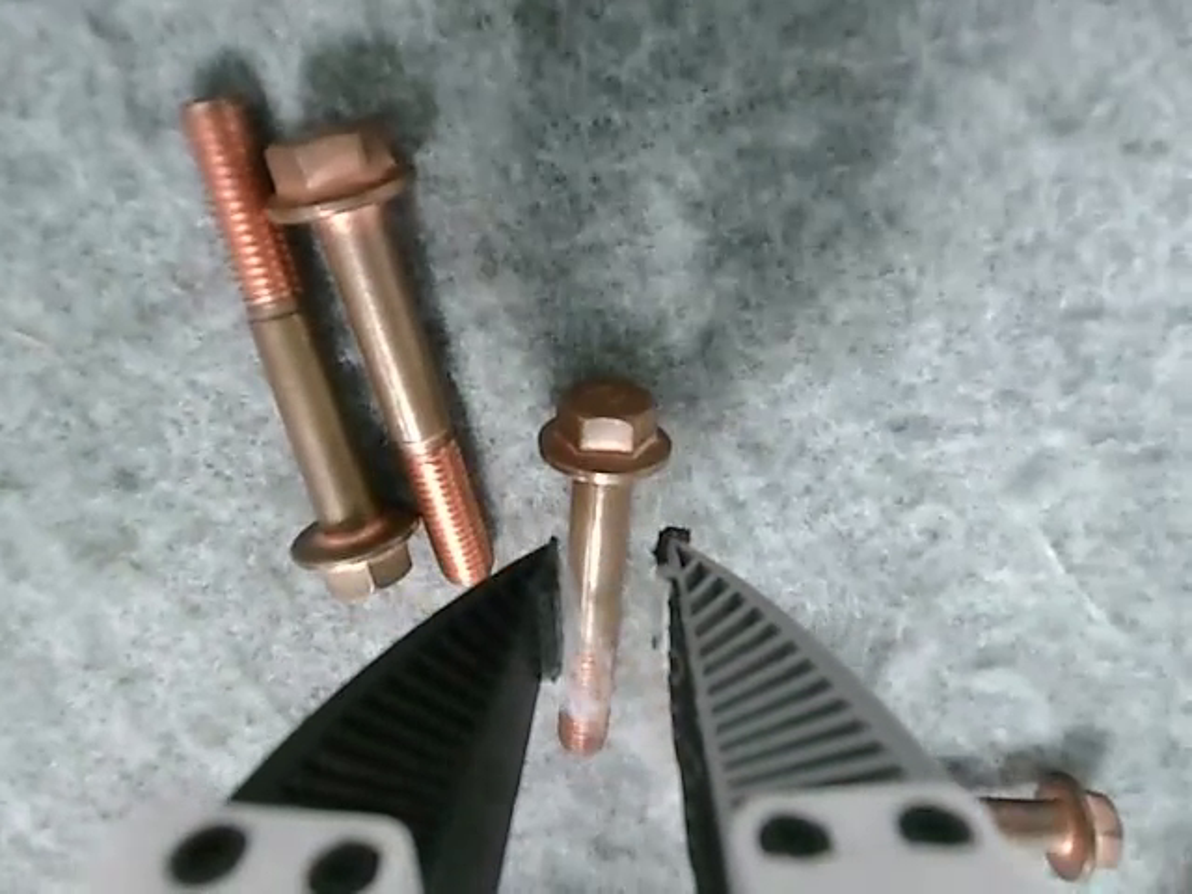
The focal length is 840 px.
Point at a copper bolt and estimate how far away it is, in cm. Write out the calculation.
Position in the image: (354, 544)
Edges: (184, 130), (375, 589)
Apparent size = √((375 - 184)² + (589 - 130)²) = 497 px
True size ≈ 7.1 cm
Distance = focal length · true size / apparent size = 840 · 7.1 / 497 = 12.0 cm
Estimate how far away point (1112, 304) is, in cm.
13.4
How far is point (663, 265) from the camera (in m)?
0.128
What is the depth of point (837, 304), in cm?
13.2
